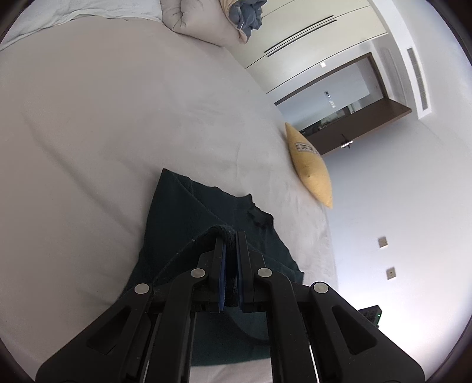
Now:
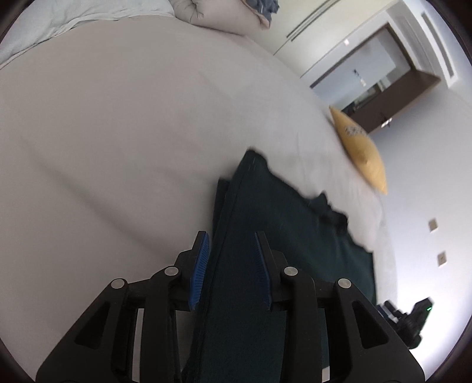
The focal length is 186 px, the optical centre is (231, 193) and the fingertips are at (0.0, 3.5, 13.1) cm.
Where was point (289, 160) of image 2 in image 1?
[223, 165]
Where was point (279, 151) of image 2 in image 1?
[215, 157]
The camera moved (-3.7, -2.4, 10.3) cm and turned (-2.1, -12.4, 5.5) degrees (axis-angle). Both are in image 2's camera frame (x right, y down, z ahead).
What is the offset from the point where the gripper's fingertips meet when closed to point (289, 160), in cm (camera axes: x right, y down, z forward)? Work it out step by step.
Same point in image 1: (223, 165)
Lens distortion: too large to triangulate
Depth: about 32.9 cm
Right of the camera: about 10.9 cm
Down from the camera: about -6.1 cm
Offset = (right, down, depth) - fingertips = (10.9, -6.1, 32.9) - (0.0, 3.5, 13.1) = (10.9, -9.6, 19.8) cm
Between the fingers? no
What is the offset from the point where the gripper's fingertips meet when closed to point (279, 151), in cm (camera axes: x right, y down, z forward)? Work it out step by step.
Same point in image 1: (215, 157)
Lens distortion: too large to triangulate
Depth: about 31.9 cm
Right of the camera: about 8.7 cm
Down from the camera: about -7.4 cm
Offset = (right, down, depth) - fingertips = (8.7, -7.4, 31.9) - (0.0, 3.5, 13.1) = (8.7, -10.9, 18.8) cm
Between the fingers? no
